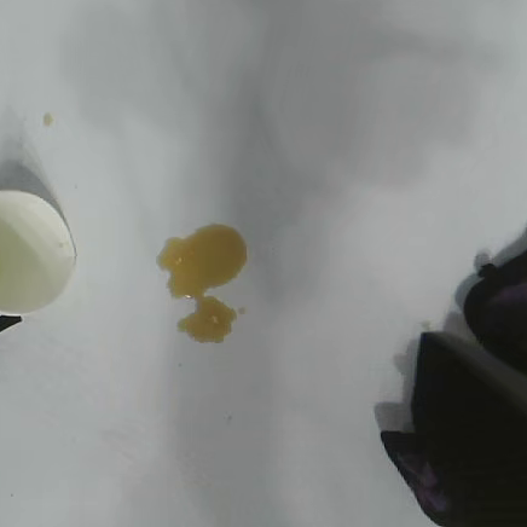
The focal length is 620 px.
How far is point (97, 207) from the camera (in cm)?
34.5
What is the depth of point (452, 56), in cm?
24.1
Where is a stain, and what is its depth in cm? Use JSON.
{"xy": [206, 260], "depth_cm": 31.1}
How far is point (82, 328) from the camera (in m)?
0.363
